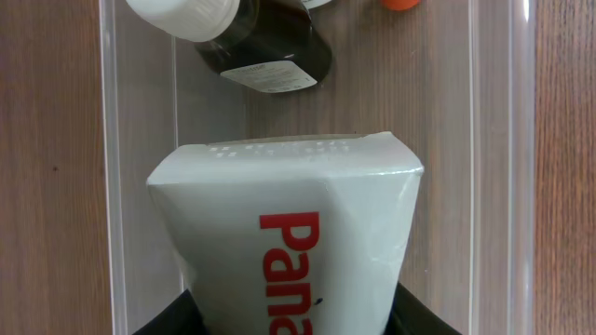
Between the surface at (242,39) and the surface at (42,313), the one that lies farther from the camera is the surface at (42,313).
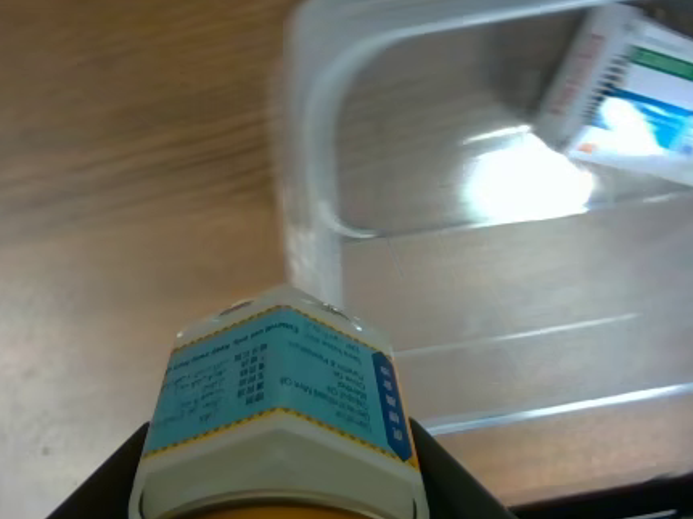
Between the surface at (674,34) and the surface at (629,429), the one that lies farther from the camera is the surface at (629,429).
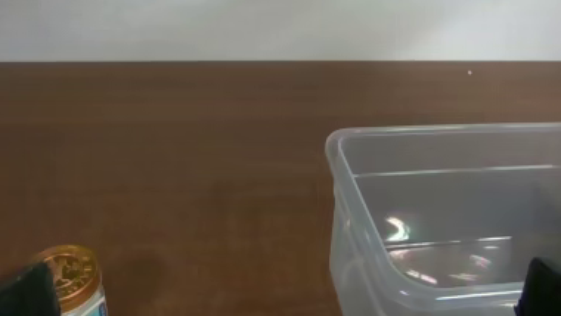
Between the surface at (58,105) and the surface at (349,235), the one that lies farther from the camera is the surface at (58,105).
